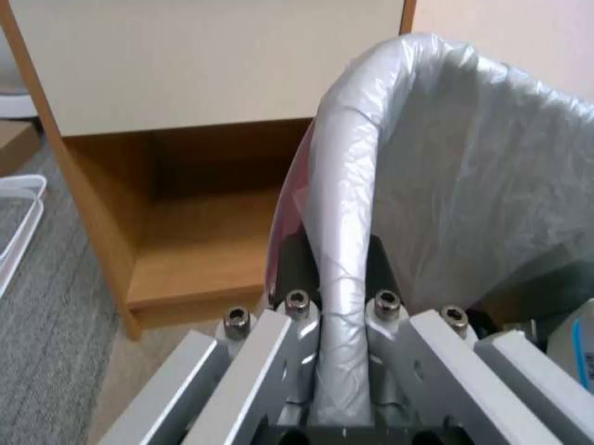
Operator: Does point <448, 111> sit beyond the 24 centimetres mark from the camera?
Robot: no
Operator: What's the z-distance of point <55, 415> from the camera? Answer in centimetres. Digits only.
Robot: 42.4
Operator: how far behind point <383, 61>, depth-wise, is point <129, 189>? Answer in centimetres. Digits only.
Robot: 39.8
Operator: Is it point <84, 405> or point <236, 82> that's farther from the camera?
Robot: point <84, 405>
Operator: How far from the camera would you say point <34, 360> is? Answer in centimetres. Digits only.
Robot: 47.1
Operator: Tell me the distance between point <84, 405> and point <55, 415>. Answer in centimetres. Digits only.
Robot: 3.7
